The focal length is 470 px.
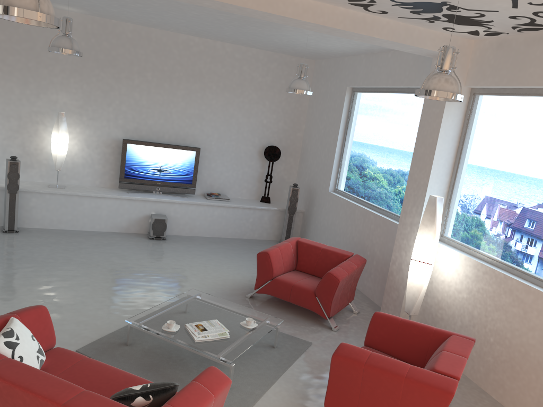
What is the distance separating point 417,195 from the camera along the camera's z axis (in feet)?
18.5

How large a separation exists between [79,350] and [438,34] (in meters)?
4.81

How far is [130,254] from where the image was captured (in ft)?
23.2

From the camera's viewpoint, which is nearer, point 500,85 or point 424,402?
point 424,402

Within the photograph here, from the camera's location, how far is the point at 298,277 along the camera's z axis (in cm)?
604

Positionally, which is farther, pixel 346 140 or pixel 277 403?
pixel 346 140

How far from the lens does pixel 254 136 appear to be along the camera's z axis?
9114mm

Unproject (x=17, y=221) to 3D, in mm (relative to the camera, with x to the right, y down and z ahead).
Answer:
(-3952, 277, 7325)

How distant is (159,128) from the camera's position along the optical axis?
8493mm

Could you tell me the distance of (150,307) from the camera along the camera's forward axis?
5.43 meters

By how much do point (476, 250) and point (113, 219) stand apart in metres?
5.72

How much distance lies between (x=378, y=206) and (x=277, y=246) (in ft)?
5.82

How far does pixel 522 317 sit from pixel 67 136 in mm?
6961

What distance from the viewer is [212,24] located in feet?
22.3

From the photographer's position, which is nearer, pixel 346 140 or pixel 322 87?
pixel 346 140

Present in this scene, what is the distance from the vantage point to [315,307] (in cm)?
561

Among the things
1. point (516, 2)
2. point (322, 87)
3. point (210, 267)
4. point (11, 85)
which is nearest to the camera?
point (516, 2)

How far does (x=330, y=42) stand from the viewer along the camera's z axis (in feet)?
22.2

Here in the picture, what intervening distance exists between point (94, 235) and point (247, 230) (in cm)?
271

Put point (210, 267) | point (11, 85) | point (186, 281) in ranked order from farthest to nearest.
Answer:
point (11, 85)
point (210, 267)
point (186, 281)

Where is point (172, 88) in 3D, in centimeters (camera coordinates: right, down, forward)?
(-177, -206, 842)

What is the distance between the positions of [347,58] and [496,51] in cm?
335

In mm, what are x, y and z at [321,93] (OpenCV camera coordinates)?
(929, -2061, 8809)
